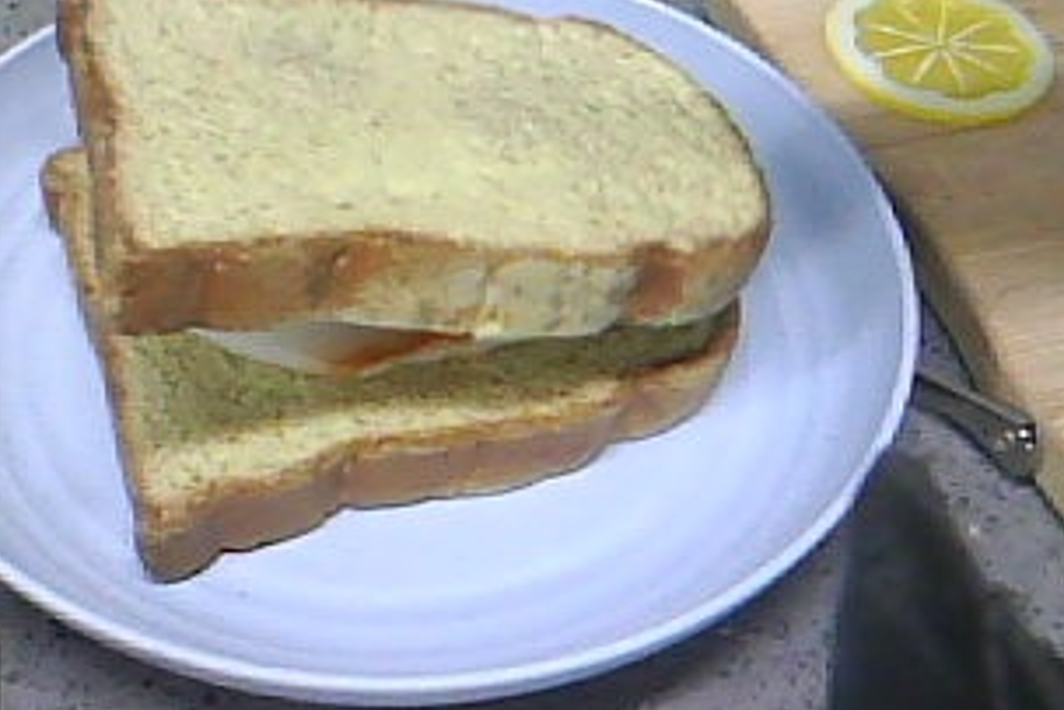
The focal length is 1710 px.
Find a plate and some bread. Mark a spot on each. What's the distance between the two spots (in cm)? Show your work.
Plate: pixel (442, 603), depth ≈ 33.1 cm
Bread: pixel (313, 152), depth ≈ 33.1 cm
Difference across the image ≈ 9.1 cm
Depth difference = 33.1 − 33.1 = 0.0 cm
Distance = √(difference across the image² + depth difference²) = √(9.1² + 0.0²) = 9.1 cm
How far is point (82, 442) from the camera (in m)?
0.356
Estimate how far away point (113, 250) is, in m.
0.297
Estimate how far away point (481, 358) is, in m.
0.351
